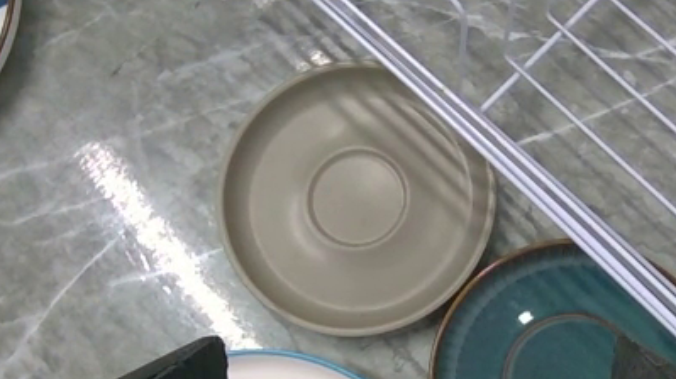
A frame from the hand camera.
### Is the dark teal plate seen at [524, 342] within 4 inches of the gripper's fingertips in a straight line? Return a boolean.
false

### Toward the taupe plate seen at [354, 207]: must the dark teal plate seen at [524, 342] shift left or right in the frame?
left

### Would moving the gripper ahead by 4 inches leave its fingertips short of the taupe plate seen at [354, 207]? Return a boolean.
true

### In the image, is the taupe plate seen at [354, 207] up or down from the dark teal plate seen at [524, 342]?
up

